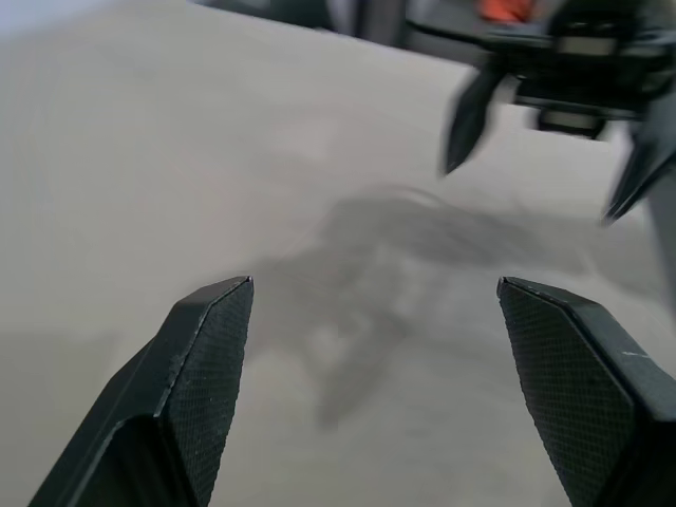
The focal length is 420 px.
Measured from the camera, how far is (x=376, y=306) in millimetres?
282

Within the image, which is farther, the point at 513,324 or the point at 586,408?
the point at 513,324

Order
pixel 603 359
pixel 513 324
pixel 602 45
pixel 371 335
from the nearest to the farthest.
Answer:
pixel 603 359 < pixel 513 324 < pixel 602 45 < pixel 371 335

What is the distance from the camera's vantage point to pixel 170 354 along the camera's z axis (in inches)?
2.59

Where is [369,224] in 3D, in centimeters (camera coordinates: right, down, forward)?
(2.4, -2.7, 34.0)

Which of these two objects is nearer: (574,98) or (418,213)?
(574,98)

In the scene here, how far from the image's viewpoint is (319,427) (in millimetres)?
216

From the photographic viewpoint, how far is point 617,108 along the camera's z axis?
0.19 m

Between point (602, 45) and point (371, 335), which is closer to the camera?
point (602, 45)

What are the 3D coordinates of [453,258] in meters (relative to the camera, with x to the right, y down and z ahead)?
(0.088, 0.000, 0.322)

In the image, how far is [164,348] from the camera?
0.220 feet

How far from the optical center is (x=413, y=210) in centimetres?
35.6

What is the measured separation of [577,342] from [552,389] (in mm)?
14

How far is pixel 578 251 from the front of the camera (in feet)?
1.12

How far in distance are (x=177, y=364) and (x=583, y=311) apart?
70mm

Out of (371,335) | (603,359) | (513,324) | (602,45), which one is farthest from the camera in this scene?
(371,335)

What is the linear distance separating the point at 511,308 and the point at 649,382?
40mm

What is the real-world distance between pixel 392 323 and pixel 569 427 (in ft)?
0.65

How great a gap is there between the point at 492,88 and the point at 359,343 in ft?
0.53

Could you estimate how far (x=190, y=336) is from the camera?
69 millimetres

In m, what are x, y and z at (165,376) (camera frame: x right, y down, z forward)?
(-0.026, 0.018, 0.062)

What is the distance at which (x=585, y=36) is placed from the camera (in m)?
0.19
